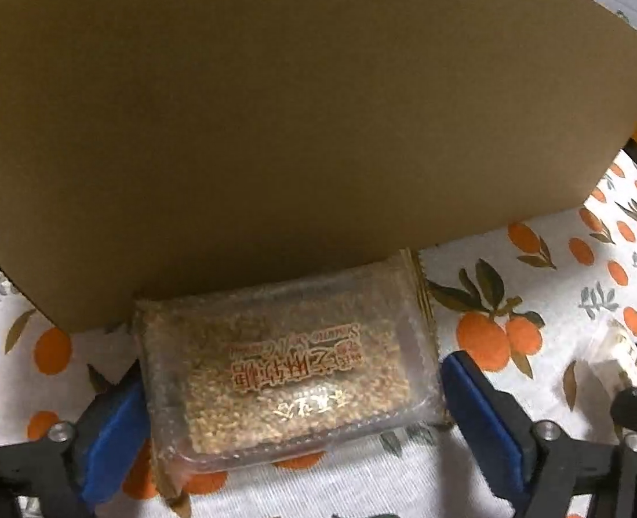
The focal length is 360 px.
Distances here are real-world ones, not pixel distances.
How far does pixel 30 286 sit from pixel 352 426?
10.8 cm

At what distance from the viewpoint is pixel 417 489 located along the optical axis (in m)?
0.10

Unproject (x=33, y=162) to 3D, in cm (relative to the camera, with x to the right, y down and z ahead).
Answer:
(-6.3, -2.1, 5.8)

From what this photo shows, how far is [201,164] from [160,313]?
0.05 m

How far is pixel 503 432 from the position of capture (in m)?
0.07

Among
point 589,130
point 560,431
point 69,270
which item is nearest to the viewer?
point 560,431

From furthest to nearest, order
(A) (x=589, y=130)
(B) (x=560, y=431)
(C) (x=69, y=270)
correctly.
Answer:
(A) (x=589, y=130) → (C) (x=69, y=270) → (B) (x=560, y=431)

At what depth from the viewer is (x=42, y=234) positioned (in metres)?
0.07

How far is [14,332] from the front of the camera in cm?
11.1

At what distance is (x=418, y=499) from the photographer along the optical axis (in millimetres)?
93

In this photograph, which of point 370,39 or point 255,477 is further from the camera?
point 255,477

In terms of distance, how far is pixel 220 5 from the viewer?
4.9 centimetres

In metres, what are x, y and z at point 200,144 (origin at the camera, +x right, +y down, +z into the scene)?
(-0.026, -0.025, 0.073)

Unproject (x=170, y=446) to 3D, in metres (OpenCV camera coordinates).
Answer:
(-0.040, 0.051, 0.081)

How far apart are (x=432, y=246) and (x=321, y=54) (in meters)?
0.11

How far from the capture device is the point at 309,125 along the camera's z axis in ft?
0.26

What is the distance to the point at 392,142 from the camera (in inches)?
3.65

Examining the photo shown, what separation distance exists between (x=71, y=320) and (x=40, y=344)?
25 millimetres

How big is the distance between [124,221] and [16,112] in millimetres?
42

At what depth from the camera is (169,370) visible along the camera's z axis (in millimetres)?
91

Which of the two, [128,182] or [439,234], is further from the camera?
[439,234]

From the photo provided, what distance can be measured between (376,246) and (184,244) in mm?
72

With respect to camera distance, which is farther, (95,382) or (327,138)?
(95,382)
